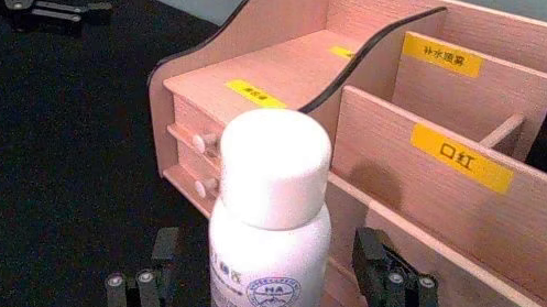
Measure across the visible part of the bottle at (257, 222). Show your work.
Physical span ≈ 4.2 cm
Edge pixels: (210, 222), (329, 222)
Span in the image = 329 − 210 = 119 px
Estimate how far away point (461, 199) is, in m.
0.22
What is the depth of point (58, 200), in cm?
31.8
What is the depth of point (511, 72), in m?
0.24
